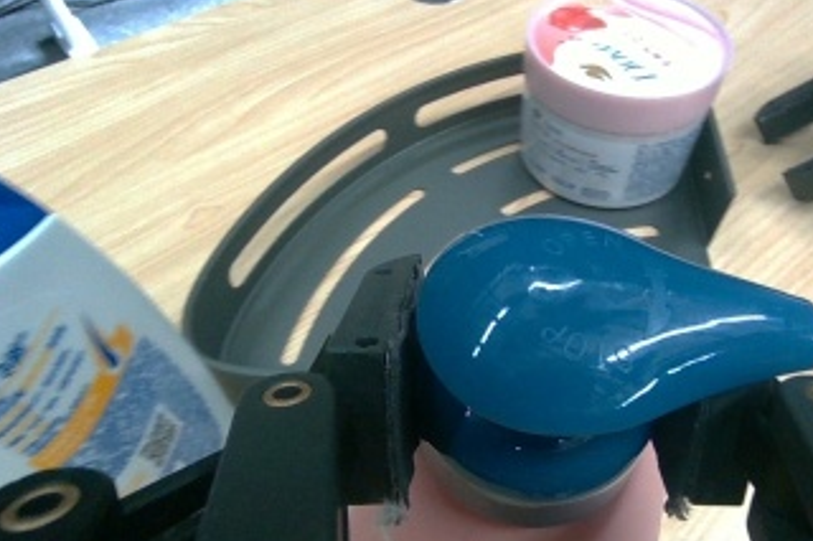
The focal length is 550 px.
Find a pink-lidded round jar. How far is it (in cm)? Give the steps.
Location: (631, 49)
Edge pixels: (528, 92), (713, 100)
Apparent size = √((713 - 528)² + (100 - 92)²) = 185 px
Real size ≈ 8.4 cm
Distance from the camera = focal length · real size / apparent size = 550 · 8.4 / 185 = 25.0 cm
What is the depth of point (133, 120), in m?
0.331
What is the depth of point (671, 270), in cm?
7.9
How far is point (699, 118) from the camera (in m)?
0.256
